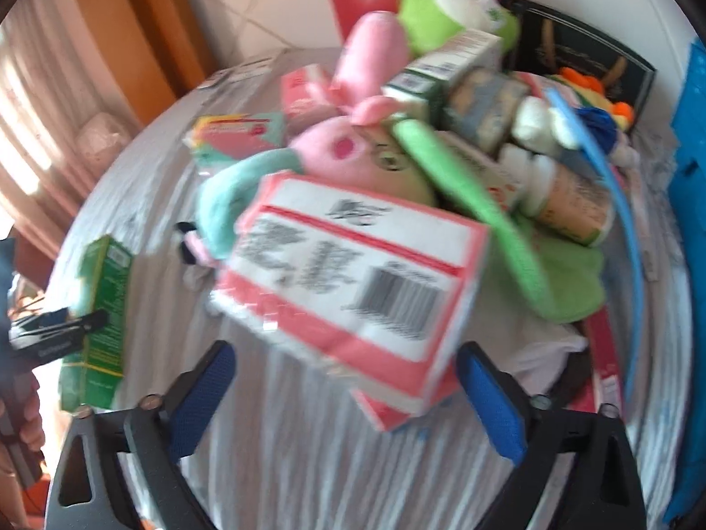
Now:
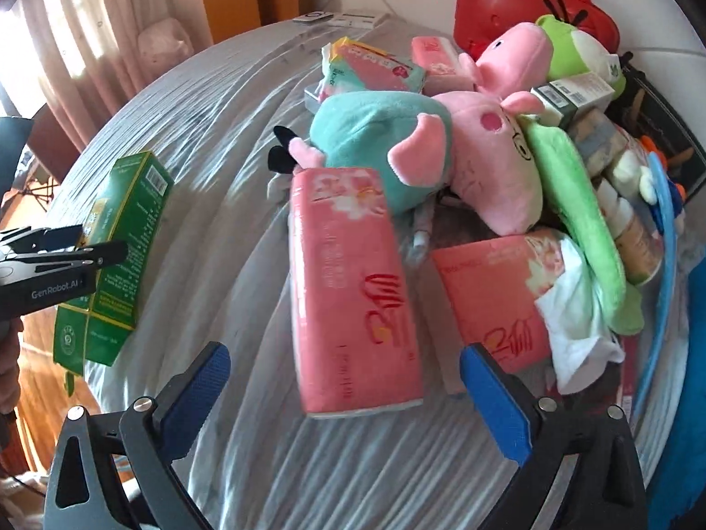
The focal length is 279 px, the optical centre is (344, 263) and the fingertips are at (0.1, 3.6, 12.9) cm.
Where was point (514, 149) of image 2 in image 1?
[374, 167]
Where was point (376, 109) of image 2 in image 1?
[230, 189]
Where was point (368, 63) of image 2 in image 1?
[226, 135]
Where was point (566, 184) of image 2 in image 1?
[443, 178]
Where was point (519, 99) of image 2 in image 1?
[368, 108]
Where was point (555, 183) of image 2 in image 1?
[436, 180]
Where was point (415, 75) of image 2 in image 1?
[273, 126]
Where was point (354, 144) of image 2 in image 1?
[223, 229]
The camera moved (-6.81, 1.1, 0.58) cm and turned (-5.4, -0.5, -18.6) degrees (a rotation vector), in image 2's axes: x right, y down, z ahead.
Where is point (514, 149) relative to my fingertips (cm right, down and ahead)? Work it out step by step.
Match in image 1: (374, 167)
Lens distortion: too large to triangulate
Estimated depth ≈ 14.0 cm
Right of the camera ≈ 10.6 cm
Down from the camera ≈ -7.1 cm
Offset = (right, down, depth) - fingertips = (10.6, -7.1, 14.0) - (0.1, 3.6, 12.9) = (10.5, -10.7, 1.1) cm
Would closing now pinch that exact spot? no
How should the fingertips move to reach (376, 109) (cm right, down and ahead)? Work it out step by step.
Match in image 1: (230, 189)
Lens distortion: too large to triangulate
Estimated depth ≈ 15.1 cm
Right of the camera ≈ 1.9 cm
Down from the camera ≈ -9.4 cm
Offset = (right, down, depth) - fingertips = (1.9, -9.4, 15.1) - (0.1, 3.6, 12.9) = (1.8, -13.0, 2.2) cm
Would closing now pinch that exact spot? no
